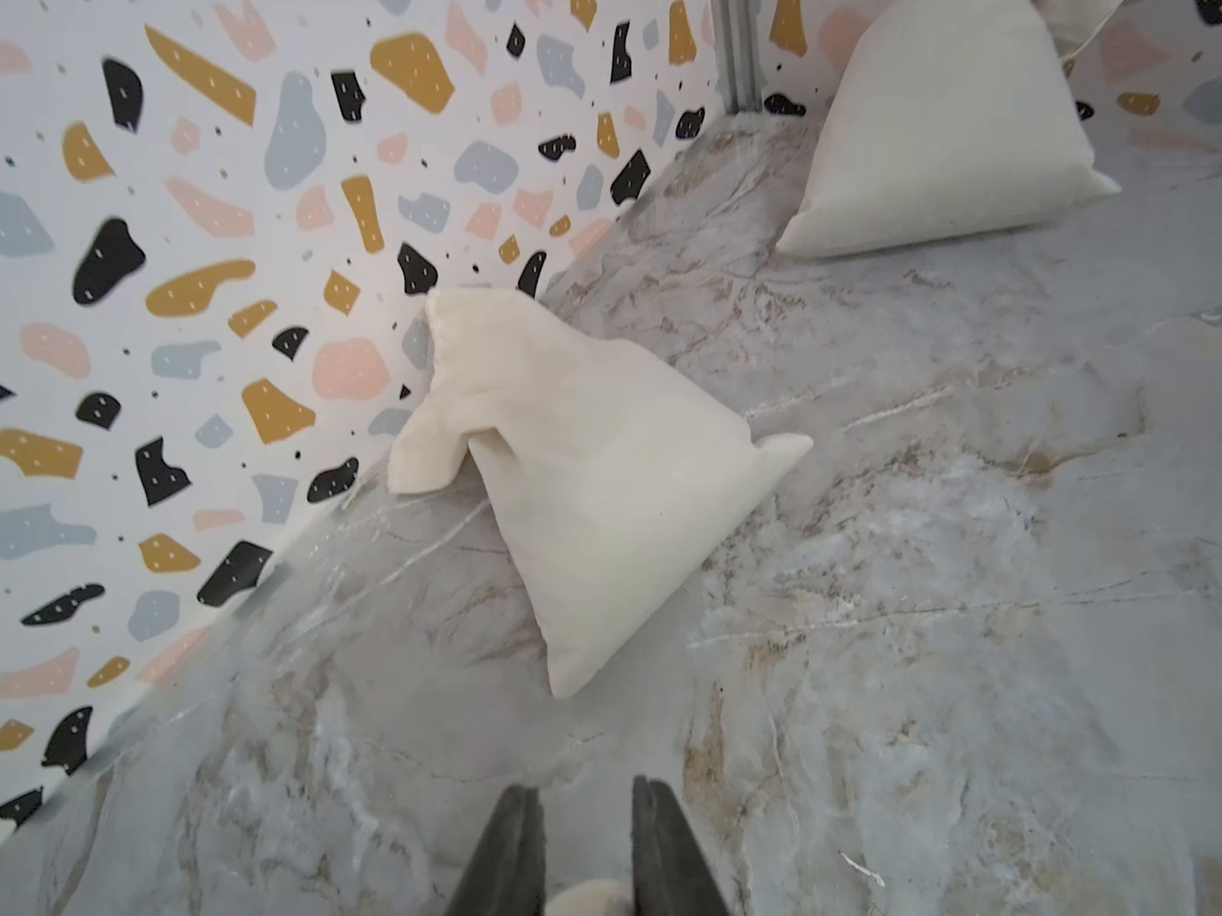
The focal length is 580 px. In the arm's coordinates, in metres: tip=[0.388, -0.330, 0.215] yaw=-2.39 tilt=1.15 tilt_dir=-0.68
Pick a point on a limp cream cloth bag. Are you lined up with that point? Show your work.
Limp cream cloth bag: pixel (577, 486)
Where the gripper would land if lowered vertically: (730, 905)
Offset right in the picture ≈ -0.041 m
Offset up in the picture ≈ 0.156 m
Picture right, in the arm's axes = (cos(yaw), sin(yaw)) = (cos(-2.39), sin(-2.39)) = (-0.731, -0.683)
Picture up, in the arm's axes = (-sin(yaw), cos(yaw)) = (0.683, -0.731)
Move = offset right × picture right + offset up × picture up = -0.041 × (-0.731, -0.683) + 0.156 × (0.683, -0.731) = (0.137, -0.086) m
Goal = tip + move = (0.388, -0.330) + (0.137, -0.086) = (0.525, -0.416) m
Length of the move = √(0.137² + (-0.086)²) = 0.162 m
Lined up (within 0.02 m)? 0.162 ≥ 0.02, so no
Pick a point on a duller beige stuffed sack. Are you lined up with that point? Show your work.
Duller beige stuffed sack: pixel (952, 112)
Where the gripper would land if lowered vertically: (730, 905)
Offset right in the picture ≈ 0.203 m
Offset up in the picture ≈ 0.374 m
Picture right, in the arm's axes = (cos(yaw), sin(yaw)) = (cos(-2.39), sin(-2.39)) = (-0.731, -0.683)
Picture up, in the arm's axes = (-sin(yaw), cos(yaw)) = (0.683, -0.731)
Move = offset right × picture right + offset up × picture up = 0.203 × (-0.731, -0.683) + 0.374 × (0.683, -0.731) = (0.107, -0.412) m
Goal = tip + move = (0.388, -0.330) + (0.107, -0.412) = (0.495, -0.742) m
Length of the move = √(0.107² + (-0.412)²) = 0.426 m
Lined up (within 0.02 m)? 0.426 ≥ 0.02, so no
